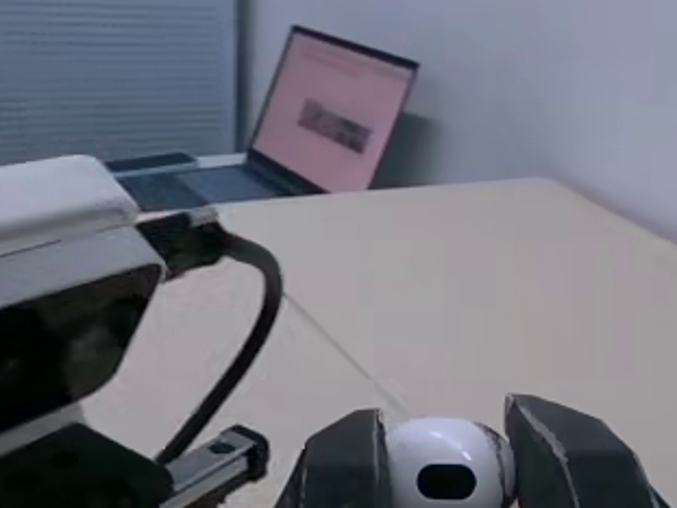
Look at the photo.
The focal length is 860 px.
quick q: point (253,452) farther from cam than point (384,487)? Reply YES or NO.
YES
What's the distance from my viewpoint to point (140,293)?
0.158 m
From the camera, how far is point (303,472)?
0.080 m
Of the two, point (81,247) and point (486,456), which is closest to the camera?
point (486,456)
